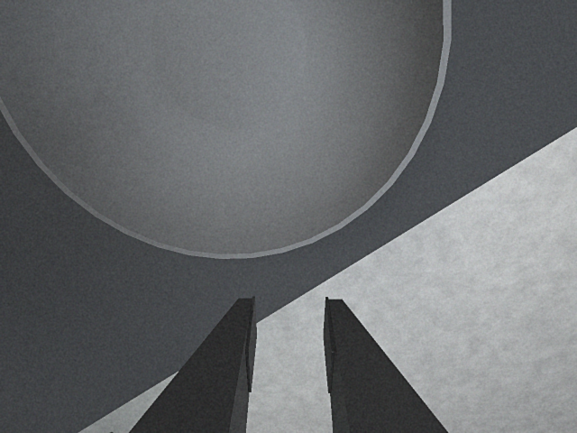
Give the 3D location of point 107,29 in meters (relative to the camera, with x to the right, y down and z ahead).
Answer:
(-0.086, -0.090, 0.189)

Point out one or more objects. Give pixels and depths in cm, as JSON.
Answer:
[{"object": "bowl", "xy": [223, 111], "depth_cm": 21.5}]

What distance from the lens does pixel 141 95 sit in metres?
0.208

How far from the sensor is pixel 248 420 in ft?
6.177

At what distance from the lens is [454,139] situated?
22.8 centimetres

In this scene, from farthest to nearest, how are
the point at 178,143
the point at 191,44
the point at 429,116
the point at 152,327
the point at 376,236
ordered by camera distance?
the point at 152,327
the point at 376,236
the point at 178,143
the point at 191,44
the point at 429,116

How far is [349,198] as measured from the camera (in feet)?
0.653

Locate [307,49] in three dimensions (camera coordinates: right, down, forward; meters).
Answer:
(0.010, -0.084, 0.200)

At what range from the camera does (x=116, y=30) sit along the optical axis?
19.2 centimetres

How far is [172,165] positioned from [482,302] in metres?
1.592

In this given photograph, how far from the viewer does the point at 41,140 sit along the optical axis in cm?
18.0

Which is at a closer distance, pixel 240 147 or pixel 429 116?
pixel 429 116

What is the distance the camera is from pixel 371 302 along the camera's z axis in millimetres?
1529

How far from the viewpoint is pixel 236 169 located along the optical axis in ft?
0.734

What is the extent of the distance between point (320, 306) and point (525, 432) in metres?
1.333

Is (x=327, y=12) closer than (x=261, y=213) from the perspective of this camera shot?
Yes

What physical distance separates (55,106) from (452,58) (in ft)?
0.650

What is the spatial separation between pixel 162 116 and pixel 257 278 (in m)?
0.124
